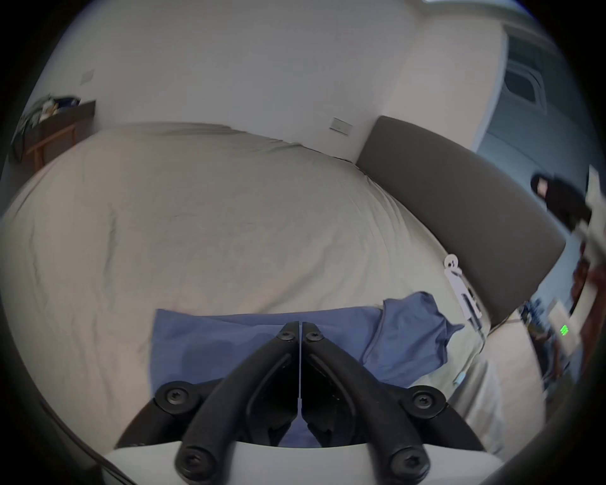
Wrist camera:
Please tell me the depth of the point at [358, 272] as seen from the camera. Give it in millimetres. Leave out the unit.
358
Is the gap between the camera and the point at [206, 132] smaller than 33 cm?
No.
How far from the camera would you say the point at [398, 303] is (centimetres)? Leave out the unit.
26.5
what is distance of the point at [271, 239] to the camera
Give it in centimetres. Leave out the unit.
33.7
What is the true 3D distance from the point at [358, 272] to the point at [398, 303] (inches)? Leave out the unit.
4.4
